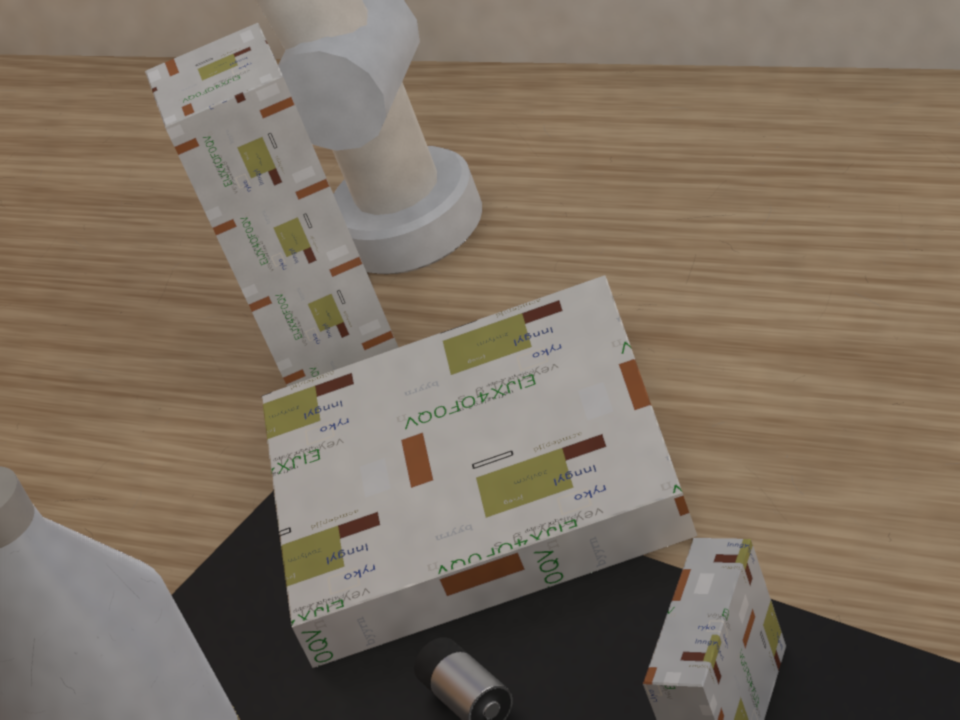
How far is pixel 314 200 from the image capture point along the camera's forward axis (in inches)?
51.79

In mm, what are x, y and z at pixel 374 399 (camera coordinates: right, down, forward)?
(-59, 22, 1311)

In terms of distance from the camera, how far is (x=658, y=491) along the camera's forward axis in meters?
1.181

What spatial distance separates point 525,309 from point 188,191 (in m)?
0.371

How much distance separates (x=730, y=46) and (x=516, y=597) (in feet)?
1.555

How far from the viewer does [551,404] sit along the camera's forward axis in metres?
1.260

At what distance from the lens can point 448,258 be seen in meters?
1.456

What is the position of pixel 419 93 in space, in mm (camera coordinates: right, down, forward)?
(-42, -185, 1618)

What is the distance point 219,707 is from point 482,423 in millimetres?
354

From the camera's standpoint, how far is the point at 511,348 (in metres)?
1.308

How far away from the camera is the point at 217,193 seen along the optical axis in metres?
1.296

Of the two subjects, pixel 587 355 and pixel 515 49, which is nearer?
pixel 587 355

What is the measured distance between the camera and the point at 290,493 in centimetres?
127.0

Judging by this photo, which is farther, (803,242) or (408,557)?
(803,242)

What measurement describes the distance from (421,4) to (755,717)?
27.39 inches

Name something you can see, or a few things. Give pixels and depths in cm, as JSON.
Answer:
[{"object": "box", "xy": [467, 472], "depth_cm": 123.8}]

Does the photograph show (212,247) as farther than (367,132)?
Yes

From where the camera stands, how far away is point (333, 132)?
4.597 ft
